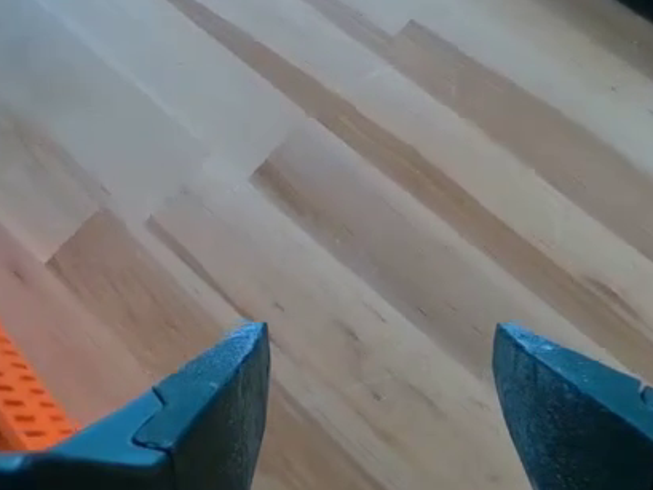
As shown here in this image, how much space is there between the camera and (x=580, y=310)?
8.56 inches

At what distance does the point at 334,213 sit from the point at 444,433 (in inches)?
4.13

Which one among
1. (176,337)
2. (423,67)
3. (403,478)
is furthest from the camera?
(423,67)

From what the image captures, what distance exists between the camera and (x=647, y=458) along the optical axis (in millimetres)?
60

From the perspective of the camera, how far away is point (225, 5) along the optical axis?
0.27 meters

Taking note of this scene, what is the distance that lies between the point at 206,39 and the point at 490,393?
8.40 inches

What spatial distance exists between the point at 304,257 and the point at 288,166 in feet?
0.14

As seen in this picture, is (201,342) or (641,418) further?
(201,342)

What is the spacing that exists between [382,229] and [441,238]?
2.6cm

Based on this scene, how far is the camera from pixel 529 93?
24.2 centimetres

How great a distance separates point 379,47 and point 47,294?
0.19 metres

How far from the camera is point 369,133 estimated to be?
0.24 meters

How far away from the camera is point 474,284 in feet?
0.73

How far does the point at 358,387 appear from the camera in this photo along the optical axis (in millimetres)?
217

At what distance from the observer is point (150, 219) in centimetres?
24.1

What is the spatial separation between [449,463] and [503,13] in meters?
0.21

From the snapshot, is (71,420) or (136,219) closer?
(71,420)

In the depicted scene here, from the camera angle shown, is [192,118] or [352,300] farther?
[192,118]

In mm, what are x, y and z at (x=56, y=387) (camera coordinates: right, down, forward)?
(-117, 62, 226)

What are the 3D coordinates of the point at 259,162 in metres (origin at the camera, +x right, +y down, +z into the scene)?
(-0.031, -0.039, 0.244)

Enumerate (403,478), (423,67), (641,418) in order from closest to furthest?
(641,418) → (403,478) → (423,67)

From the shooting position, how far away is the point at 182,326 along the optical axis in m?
0.23

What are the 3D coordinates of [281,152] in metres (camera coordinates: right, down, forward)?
(-0.021, -0.043, 0.244)
